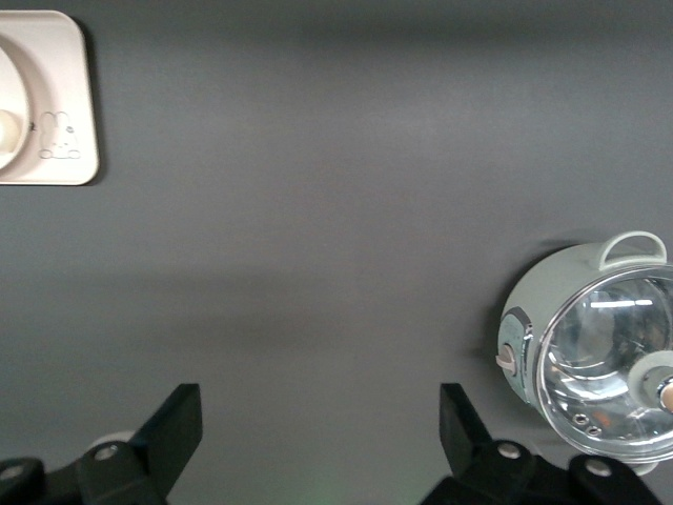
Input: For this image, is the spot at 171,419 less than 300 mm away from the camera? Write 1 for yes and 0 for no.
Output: 1
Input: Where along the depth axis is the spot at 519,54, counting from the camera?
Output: 510 mm
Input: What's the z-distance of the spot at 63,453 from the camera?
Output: 665 mm
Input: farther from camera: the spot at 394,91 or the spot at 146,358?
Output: The spot at 146,358
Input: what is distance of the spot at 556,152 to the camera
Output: 533 mm
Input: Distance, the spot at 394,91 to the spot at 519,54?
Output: 163 mm
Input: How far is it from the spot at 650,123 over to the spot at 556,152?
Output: 120 mm
